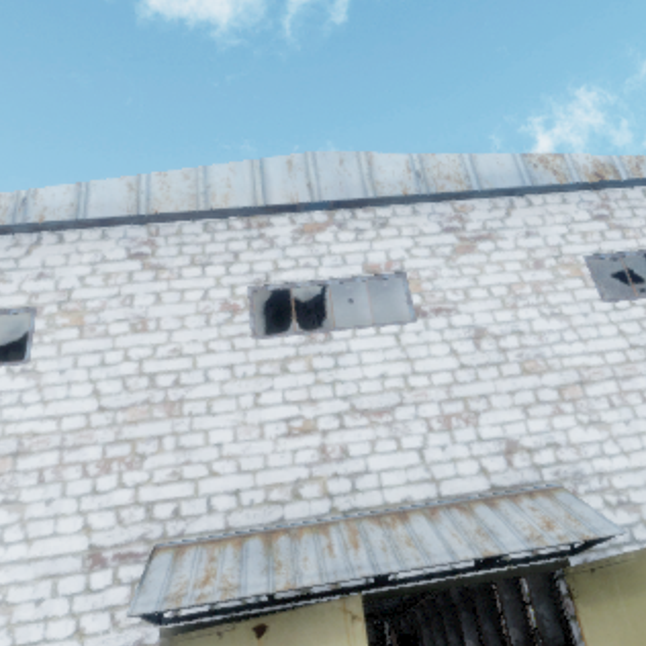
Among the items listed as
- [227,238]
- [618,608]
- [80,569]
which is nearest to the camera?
[618,608]

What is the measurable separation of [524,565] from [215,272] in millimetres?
6858

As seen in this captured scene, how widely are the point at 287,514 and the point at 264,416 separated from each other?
1521mm

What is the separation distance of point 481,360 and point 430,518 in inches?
114

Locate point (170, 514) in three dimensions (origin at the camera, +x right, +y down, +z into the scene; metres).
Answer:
(-2.16, 2.68, 10.09)

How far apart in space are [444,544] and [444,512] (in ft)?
3.51

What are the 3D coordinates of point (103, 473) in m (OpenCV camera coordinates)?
(-3.22, 2.14, 10.32)

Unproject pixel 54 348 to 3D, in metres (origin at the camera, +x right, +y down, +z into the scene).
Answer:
(-4.36, 0.34, 11.17)

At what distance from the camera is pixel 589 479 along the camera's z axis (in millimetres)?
10421

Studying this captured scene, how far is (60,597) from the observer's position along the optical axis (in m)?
9.59

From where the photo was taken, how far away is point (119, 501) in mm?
10144

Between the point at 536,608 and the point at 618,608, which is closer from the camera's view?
the point at 618,608

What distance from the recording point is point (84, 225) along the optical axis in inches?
479

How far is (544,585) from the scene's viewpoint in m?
26.9

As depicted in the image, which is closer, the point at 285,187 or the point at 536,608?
the point at 285,187

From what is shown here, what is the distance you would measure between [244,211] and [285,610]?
667 cm

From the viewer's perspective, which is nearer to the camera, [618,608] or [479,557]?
[479,557]

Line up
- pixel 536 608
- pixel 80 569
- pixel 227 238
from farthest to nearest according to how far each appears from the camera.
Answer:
pixel 536 608
pixel 227 238
pixel 80 569

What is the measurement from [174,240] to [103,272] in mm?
1356

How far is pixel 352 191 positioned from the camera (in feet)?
40.9

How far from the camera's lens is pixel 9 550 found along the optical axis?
983 cm

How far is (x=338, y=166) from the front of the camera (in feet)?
41.8

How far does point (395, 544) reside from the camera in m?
8.94
